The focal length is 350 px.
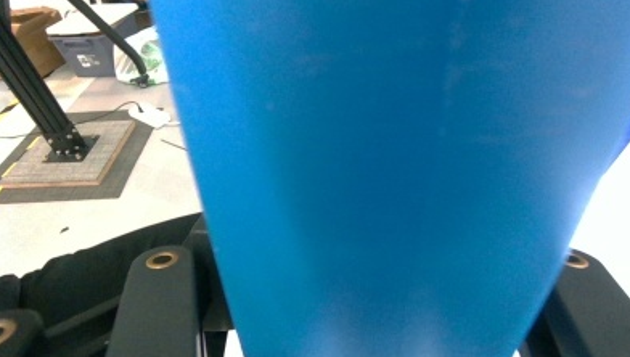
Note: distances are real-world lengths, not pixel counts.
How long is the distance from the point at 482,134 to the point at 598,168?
0.79 inches

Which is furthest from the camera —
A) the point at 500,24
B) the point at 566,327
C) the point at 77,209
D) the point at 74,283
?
the point at 77,209

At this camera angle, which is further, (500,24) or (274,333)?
(274,333)

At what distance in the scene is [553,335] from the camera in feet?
0.210

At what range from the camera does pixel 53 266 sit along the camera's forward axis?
1.379ft

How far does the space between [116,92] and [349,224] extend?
2053mm

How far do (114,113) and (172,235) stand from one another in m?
1.415

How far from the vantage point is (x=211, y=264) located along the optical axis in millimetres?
82

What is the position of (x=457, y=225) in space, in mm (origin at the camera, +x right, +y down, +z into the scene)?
(19, 6, 48)

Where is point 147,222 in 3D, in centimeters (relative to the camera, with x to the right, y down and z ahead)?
(-56.0, 14.7, 115.9)

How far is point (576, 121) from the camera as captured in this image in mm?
41

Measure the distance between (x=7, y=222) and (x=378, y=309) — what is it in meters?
1.570

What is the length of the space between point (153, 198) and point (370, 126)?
4.377 ft

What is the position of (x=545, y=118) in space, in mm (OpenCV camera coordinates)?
(27, -7, 41)

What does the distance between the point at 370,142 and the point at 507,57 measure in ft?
0.056

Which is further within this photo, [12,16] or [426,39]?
[12,16]

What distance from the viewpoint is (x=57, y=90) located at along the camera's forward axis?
1.809 metres

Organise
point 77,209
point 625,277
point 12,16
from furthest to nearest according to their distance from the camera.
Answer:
1. point 12,16
2. point 77,209
3. point 625,277

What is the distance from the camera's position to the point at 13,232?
3.809 ft

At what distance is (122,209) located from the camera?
3.969 ft

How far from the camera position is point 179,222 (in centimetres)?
51.1

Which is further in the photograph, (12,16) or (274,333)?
(12,16)

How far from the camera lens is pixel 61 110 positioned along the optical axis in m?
1.334
